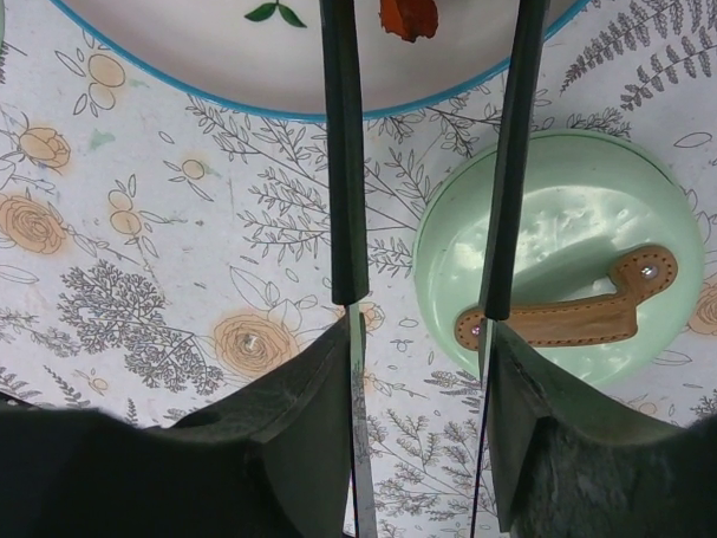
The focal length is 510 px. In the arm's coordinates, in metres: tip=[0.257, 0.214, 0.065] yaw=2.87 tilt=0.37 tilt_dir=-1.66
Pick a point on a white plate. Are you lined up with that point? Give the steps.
White plate: pixel (167, 14)
Spot straight below the gripper: (430, 254)
Error right in the image ≈ -0.082 m
Error up in the image ≈ 0.079 m
Image right, in the arm's axes = (cos(yaw), sin(yaw)) = (cos(2.87), sin(2.87)) = (-0.963, 0.268)
Image up, in the arm's axes = (-sin(yaw), cos(yaw)) = (-0.268, -0.963)
Move = error right * image right + error up * image up = -0.082 * (-0.963, 0.268) + 0.079 * (-0.268, -0.963) = (0.058, -0.098) m
Target = tip + move = (0.257, 0.214) + (0.058, -0.098) = (0.315, 0.116) m
Distance to move = sqrt(0.058^2 + (-0.098)^2) = 0.114 m
Lined up (within 0.02 m)? 0.114 >= 0.02, so no
